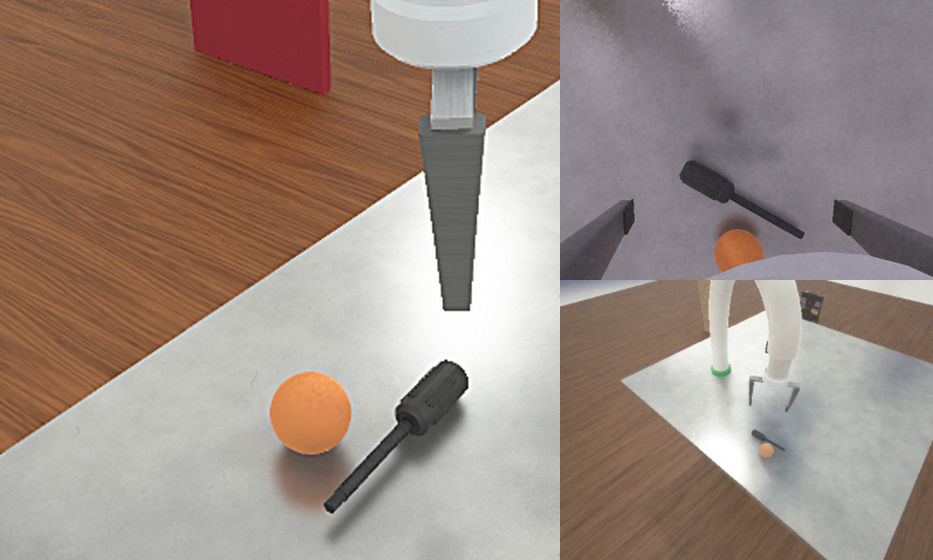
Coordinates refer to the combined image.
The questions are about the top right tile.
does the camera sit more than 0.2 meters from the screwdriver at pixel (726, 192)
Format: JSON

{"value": true}

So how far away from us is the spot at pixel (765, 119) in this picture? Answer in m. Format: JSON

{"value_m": 0.282}

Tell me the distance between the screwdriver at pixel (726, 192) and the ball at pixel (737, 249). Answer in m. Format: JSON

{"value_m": 0.048}

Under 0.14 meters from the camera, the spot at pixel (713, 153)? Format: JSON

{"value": false}

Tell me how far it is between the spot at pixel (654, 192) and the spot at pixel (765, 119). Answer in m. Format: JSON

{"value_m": 0.124}

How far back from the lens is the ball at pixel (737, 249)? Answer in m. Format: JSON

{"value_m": 0.247}

